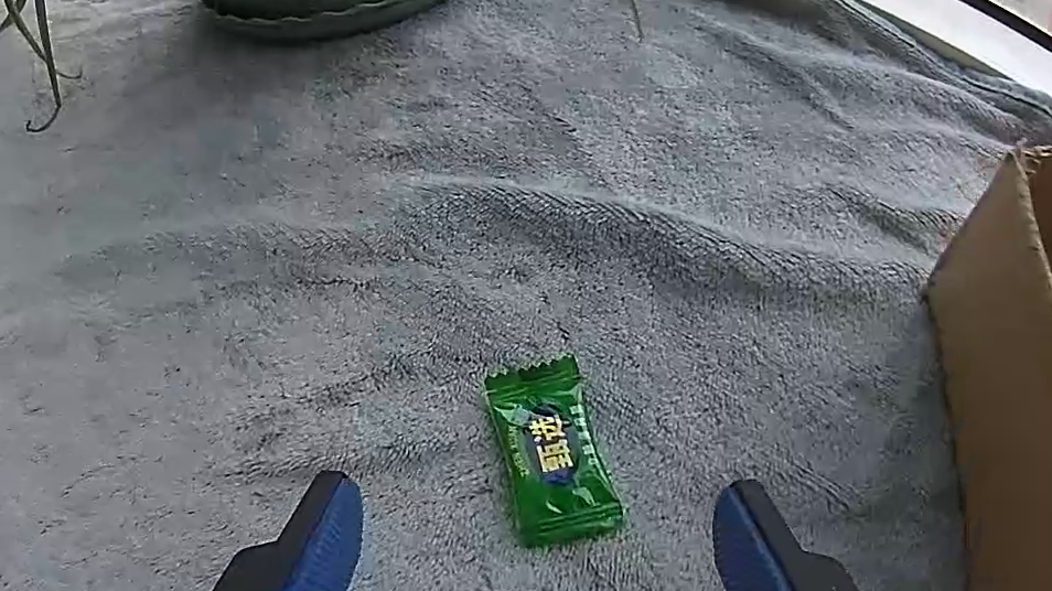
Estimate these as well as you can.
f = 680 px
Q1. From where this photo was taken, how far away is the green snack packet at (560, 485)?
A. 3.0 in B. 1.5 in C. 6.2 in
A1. C. 6.2 in

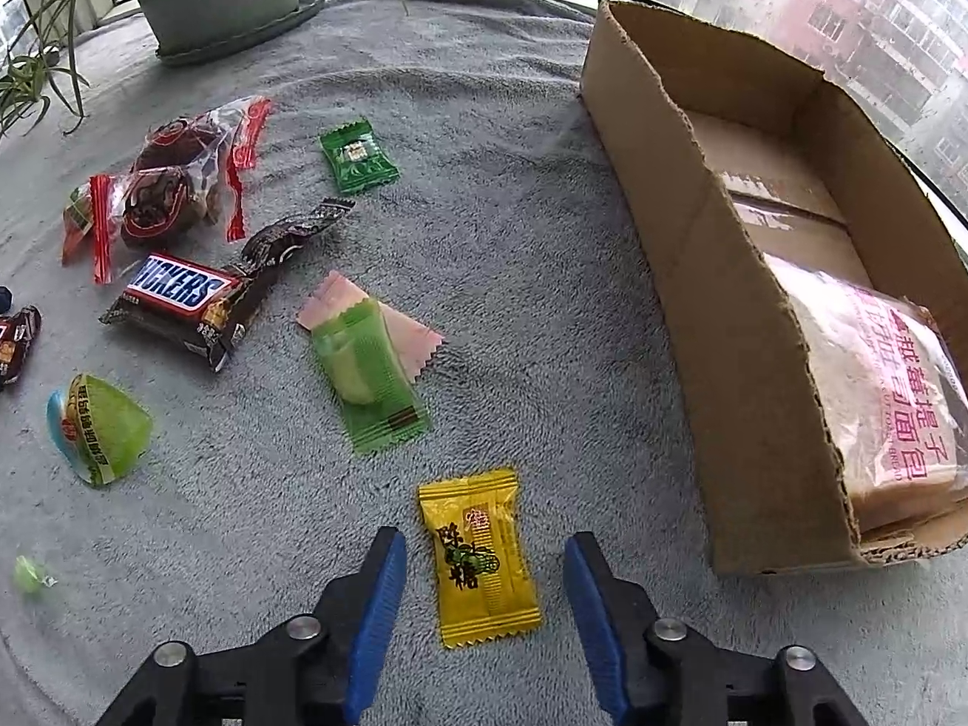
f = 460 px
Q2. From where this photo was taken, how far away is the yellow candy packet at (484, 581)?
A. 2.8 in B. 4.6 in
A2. B. 4.6 in

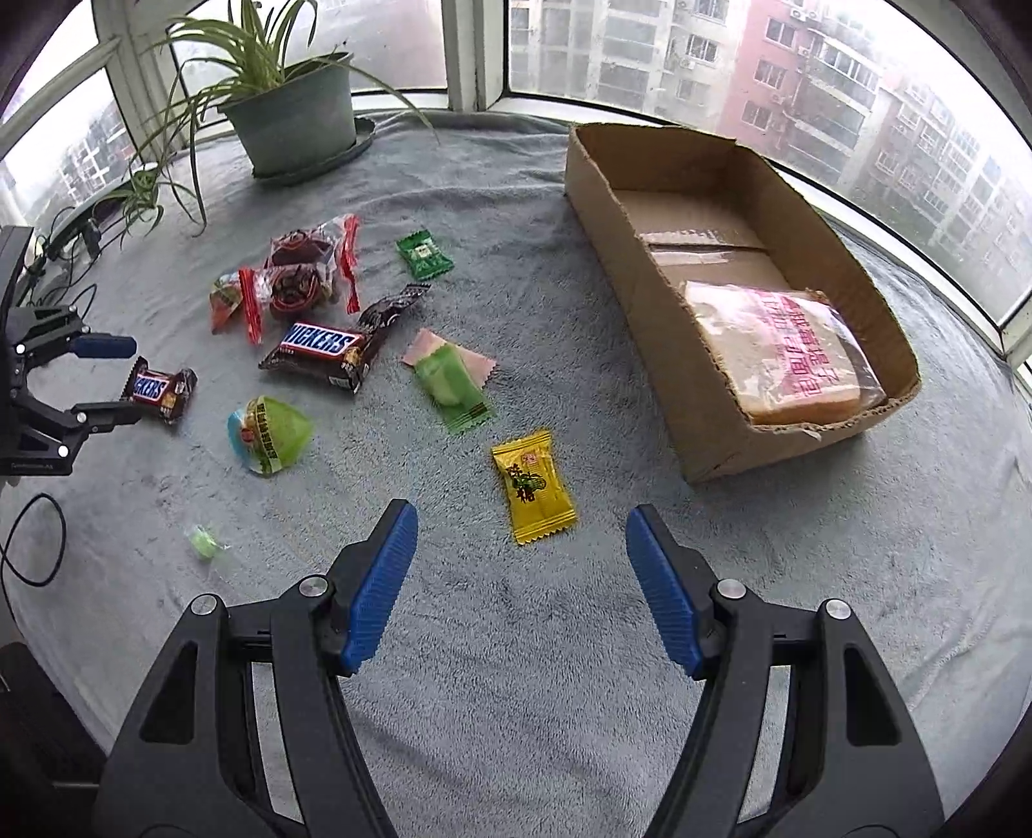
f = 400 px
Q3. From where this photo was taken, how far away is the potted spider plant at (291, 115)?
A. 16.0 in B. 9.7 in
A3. B. 9.7 in

